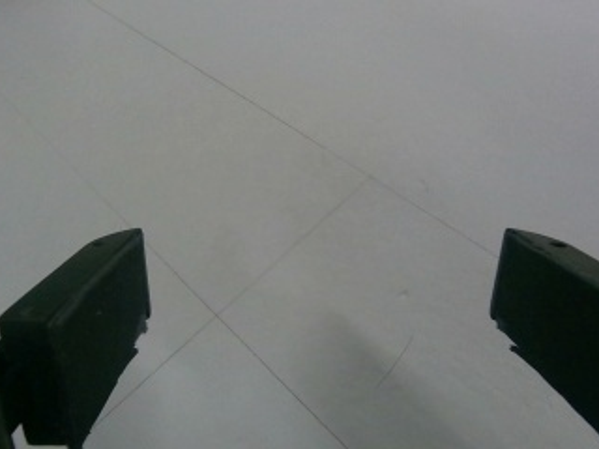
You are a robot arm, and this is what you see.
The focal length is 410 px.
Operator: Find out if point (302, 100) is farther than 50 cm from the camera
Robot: No.
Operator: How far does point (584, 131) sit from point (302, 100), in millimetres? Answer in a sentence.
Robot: Going straight from point (302, 100) to point (584, 131) covers 143 mm.
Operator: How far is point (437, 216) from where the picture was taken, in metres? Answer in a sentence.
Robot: In camera coordinates, point (437, 216) has a depth of 0.179 m.
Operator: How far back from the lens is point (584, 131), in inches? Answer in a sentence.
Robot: In camera coordinates, point (584, 131) has a depth of 8.1 in.
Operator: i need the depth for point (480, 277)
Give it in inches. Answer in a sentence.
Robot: Relative to the camera, point (480, 277) sits at a depth of 6.4 in.
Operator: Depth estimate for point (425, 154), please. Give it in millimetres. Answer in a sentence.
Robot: In this image, the depth of point (425, 154) is roughly 200 mm.
